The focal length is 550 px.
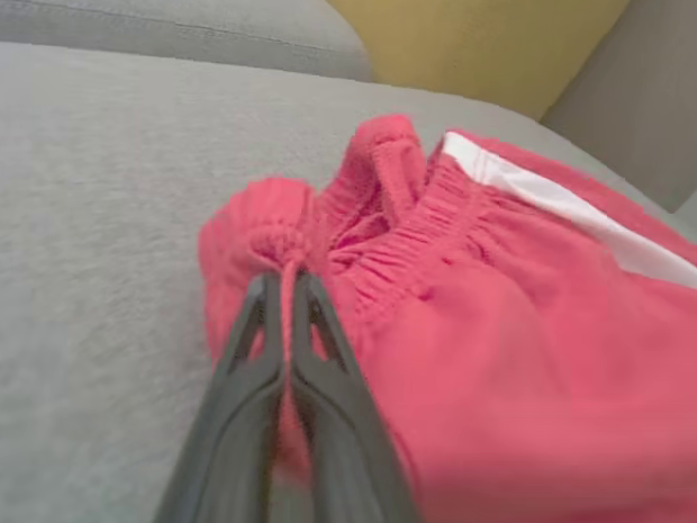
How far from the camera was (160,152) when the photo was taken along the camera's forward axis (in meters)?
0.24

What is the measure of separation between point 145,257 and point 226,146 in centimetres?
10.7

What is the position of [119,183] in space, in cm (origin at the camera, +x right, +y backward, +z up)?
(-9.0, -20.9, 3.1)

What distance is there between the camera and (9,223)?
16.6 centimetres

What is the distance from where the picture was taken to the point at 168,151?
0.24 meters

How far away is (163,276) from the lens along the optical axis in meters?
0.18

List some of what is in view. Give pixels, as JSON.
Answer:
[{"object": "waistband", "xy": [401, 240]}]

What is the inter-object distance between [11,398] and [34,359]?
1.3cm

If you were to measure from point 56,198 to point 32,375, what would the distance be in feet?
0.26

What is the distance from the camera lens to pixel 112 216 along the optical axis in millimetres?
192

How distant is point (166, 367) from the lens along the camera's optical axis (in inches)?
6.08

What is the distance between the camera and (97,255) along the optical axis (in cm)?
17.4

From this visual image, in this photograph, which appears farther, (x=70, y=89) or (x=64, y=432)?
(x=70, y=89)

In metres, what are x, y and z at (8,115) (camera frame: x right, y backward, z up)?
(-0.142, -0.213, 0.061)

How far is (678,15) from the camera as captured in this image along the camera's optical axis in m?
0.75

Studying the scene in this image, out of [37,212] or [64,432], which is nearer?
[64,432]

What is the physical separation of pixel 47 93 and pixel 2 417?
0.572 feet
